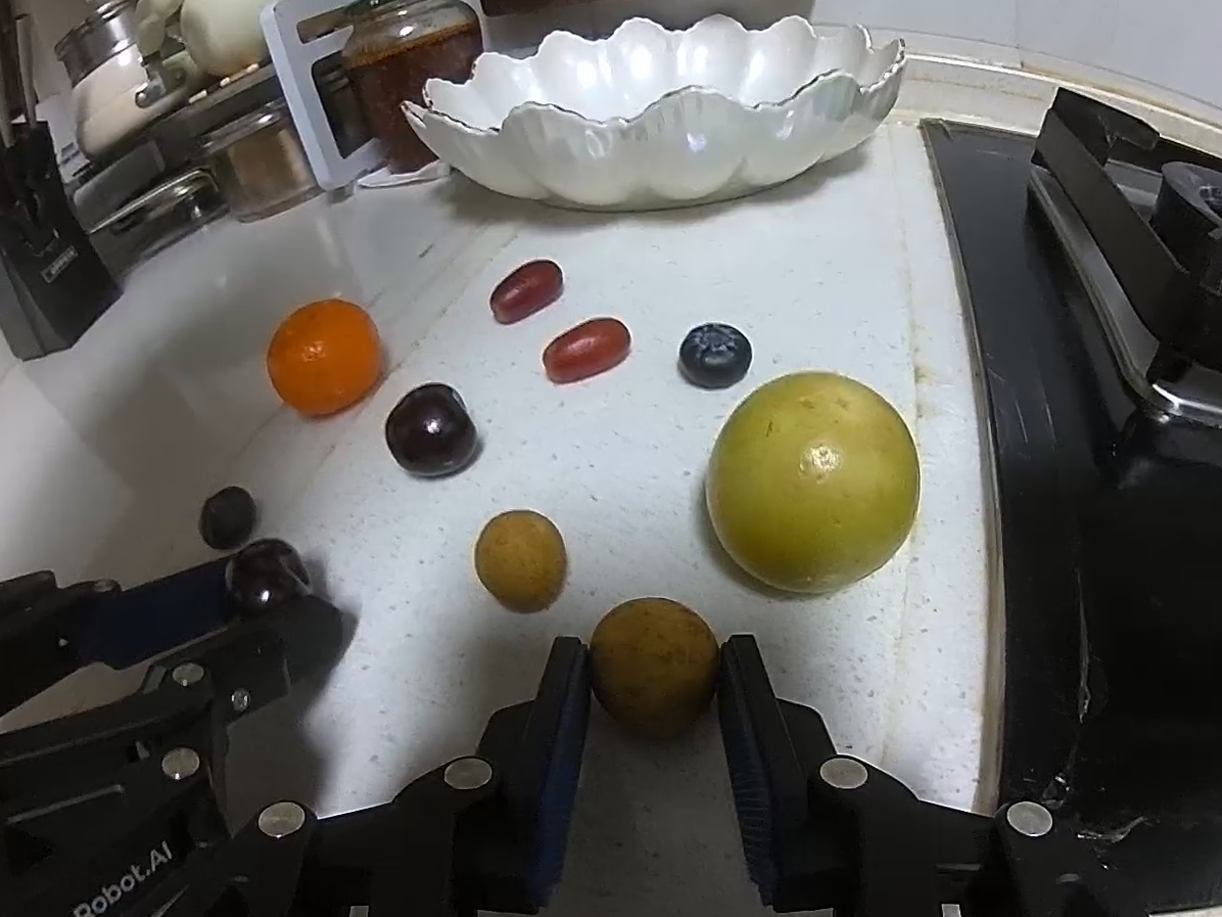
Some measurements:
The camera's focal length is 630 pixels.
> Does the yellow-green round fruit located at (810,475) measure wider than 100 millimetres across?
No
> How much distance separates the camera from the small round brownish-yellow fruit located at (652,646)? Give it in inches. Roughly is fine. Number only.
4
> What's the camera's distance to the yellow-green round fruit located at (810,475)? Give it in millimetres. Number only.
118
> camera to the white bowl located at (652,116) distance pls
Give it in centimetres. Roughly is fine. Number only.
21
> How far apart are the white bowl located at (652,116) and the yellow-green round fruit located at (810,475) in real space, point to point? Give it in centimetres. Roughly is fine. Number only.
17
